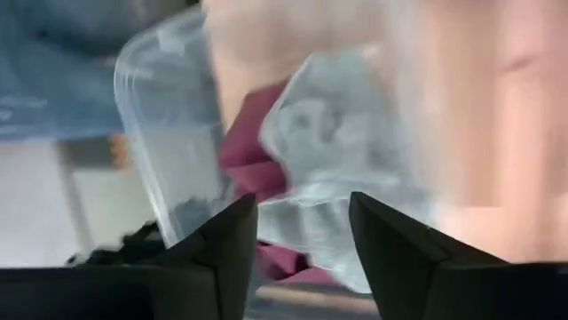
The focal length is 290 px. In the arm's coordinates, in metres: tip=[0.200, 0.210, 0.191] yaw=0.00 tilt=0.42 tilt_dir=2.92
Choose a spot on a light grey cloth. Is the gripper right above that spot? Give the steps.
Light grey cloth: pixel (332, 136)
Where the gripper would land: (371, 133)
Gap right in the image ~ -0.030 m
Gap up in the image ~ -0.001 m
Image right, in the arm's axes = (cos(yaw), sin(yaw)) = (cos(0.00), sin(0.00)) = (1.000, 0.000)
Image up, in the arm's axes = (-sin(yaw), cos(yaw)) = (0.000, 1.000)
Move = gap right * image right + gap up * image up = -0.030 * (1.000, 0.000) + (-0.001) * (0.000, 1.000) = (-0.030, -0.001) m
New position = tip + move = (0.200, 0.210) + (-0.030, -0.001) = (0.170, 0.209) m
Distance to move = sqrt((-0.030)**2 + (-0.001)**2) = 0.030 m
Lined up (within 0.02 m)? 0.030 >= 0.02, so no
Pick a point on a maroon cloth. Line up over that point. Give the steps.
Maroon cloth: pixel (249, 165)
Where the gripper would land: (371, 133)
Gap right in the image ~ -0.102 m
Gap up in the image ~ -0.031 m
Image right, in the arm's axes = (cos(yaw), sin(yaw)) = (cos(0.00), sin(0.00)) = (1.000, 0.000)
Image up, in the arm's axes = (-sin(yaw), cos(yaw)) = (0.000, 1.000)
Move = gap right * image right + gap up * image up = -0.102 * (1.000, 0.000) + (-0.031) * (0.000, 1.000) = (-0.102, -0.031) m
New position = tip + move = (0.200, 0.210) + (-0.102, -0.031) = (0.098, 0.179) m
Distance to move = sqrt((-0.102)**2 + (-0.031)**2) = 0.107 m
Already lined up (within 0.02 m)? 0.107 >= 0.02, so no
